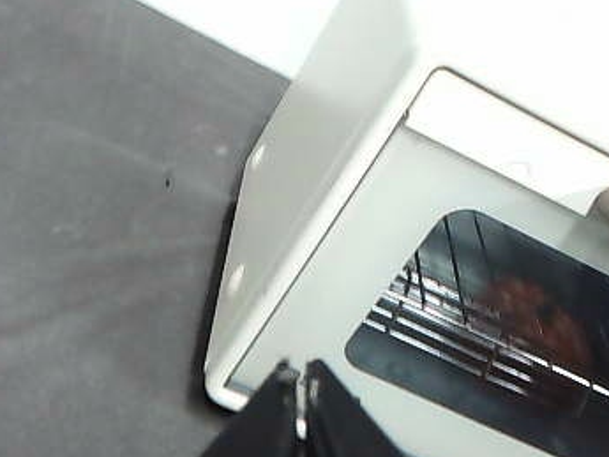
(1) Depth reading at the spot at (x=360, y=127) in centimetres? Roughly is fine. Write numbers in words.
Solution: twenty-eight centimetres
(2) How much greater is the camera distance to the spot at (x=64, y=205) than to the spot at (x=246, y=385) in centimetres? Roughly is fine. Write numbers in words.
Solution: ten centimetres
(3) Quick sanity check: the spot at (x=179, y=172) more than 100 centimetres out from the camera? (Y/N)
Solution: N
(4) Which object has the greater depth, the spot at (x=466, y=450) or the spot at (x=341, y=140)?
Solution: the spot at (x=466, y=450)
